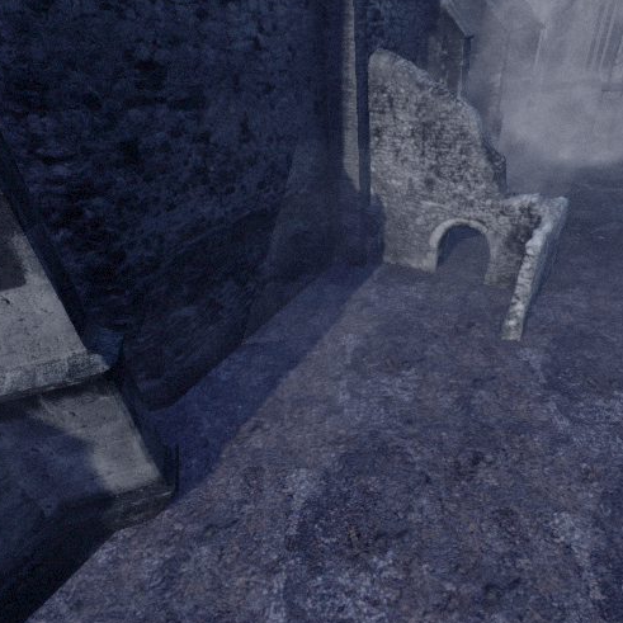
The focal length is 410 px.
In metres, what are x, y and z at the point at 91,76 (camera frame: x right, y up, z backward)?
(-2.55, 2.72, -5.03)

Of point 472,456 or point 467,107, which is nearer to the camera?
point 472,456

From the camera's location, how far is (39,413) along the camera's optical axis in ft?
13.9

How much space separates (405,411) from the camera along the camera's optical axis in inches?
250

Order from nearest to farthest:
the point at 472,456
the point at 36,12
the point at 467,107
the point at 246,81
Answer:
1. the point at 36,12
2. the point at 472,456
3. the point at 246,81
4. the point at 467,107

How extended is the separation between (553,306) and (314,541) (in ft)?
22.6

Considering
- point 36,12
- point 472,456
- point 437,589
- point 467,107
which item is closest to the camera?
point 437,589

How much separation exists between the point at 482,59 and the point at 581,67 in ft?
29.6

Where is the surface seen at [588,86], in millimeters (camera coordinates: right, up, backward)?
(13003, 10461, -19162)

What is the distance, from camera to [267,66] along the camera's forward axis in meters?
7.36

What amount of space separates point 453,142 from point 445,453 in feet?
20.6

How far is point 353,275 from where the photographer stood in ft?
34.4

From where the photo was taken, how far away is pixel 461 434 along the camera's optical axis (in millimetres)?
5836

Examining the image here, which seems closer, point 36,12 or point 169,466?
point 36,12

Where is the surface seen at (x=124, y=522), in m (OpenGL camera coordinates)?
(-2.36, -2.69, -5.12)

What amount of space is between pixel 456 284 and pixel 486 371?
123 inches

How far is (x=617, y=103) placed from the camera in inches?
700

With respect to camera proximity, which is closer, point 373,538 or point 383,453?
point 373,538

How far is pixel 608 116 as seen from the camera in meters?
18.2

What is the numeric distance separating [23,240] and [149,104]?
9.96 feet

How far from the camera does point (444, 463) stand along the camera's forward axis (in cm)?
545

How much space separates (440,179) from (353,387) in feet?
16.9

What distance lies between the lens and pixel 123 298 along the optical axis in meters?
5.93
